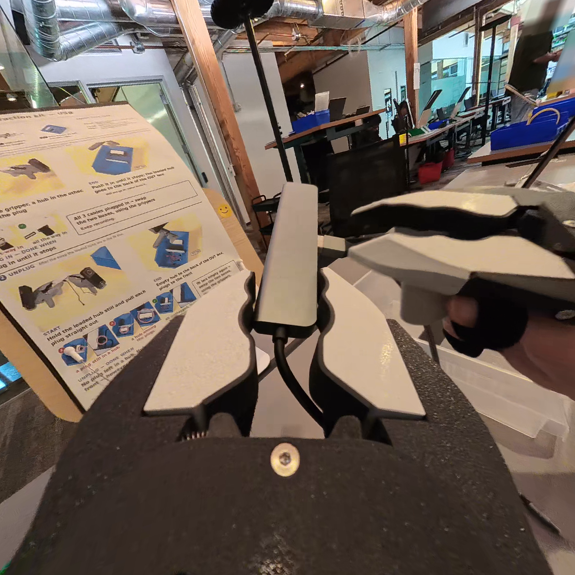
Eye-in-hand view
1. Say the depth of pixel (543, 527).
21.8 cm
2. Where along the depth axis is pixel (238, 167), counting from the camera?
284.1 cm
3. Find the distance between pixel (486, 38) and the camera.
460.5 cm
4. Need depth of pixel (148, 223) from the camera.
36.0 cm
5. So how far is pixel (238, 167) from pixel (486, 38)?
572.1 cm
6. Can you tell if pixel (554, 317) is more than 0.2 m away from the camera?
nope
